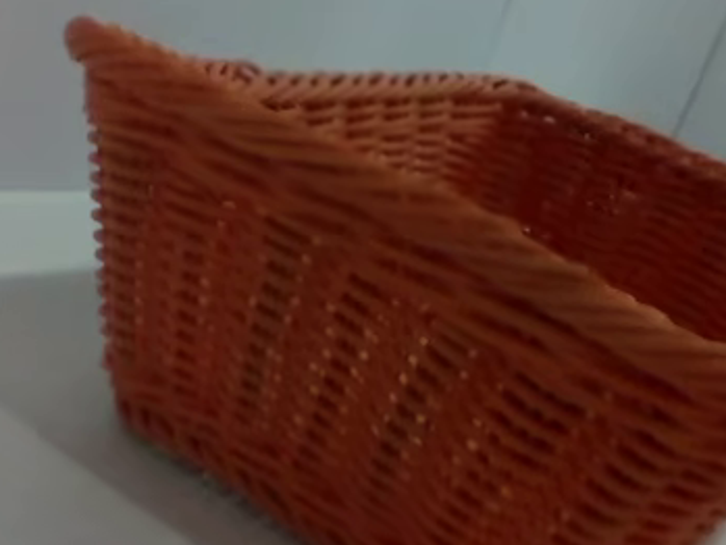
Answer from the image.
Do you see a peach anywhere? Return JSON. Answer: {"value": false}
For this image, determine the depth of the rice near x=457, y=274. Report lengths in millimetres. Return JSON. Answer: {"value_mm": null}
